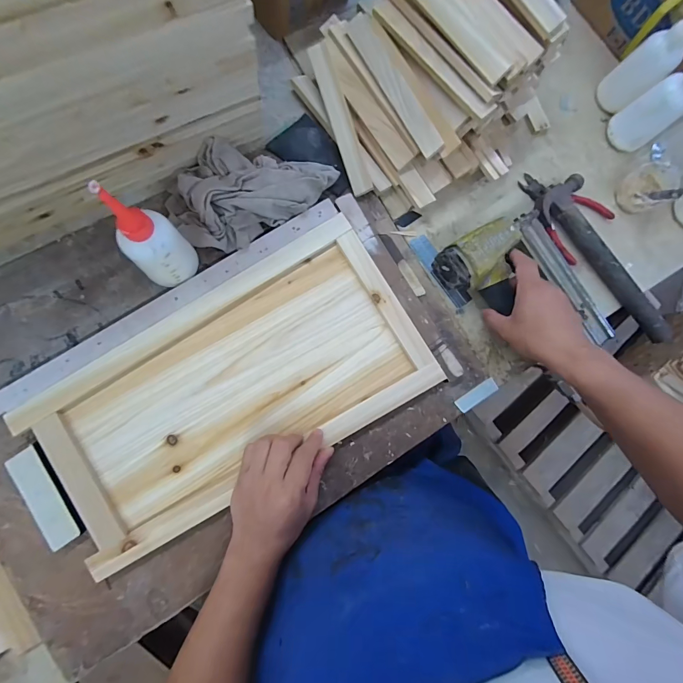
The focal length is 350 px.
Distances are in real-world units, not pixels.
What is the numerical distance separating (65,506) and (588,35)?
3.210 feet

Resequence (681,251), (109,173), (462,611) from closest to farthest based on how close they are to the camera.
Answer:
(462,611) < (109,173) < (681,251)

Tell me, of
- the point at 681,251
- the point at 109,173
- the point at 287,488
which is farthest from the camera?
the point at 681,251

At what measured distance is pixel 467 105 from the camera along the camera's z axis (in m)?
0.422

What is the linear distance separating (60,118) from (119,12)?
108 millimetres

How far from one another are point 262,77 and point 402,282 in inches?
14.17

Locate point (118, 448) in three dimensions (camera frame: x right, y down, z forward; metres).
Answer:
(-0.255, 0.123, 0.396)

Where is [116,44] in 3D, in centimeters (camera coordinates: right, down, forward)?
(-19.3, -25.5, 29.7)

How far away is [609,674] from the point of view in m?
0.187

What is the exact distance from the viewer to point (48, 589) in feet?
1.227

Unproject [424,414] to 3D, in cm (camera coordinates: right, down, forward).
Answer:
(10.9, 9.6, 45.5)

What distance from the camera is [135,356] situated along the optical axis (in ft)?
1.323

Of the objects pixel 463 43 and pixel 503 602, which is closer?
pixel 503 602

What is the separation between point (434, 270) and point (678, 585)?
0.390m

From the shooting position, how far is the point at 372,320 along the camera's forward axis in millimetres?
453

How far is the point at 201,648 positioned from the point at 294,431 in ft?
0.711

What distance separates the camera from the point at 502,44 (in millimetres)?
395

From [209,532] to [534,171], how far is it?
678mm

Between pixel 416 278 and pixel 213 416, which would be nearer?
pixel 213 416

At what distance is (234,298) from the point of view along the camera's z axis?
0.436 m

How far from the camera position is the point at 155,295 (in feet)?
1.415

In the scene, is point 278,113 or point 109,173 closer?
point 109,173

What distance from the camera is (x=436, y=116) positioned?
1.429ft
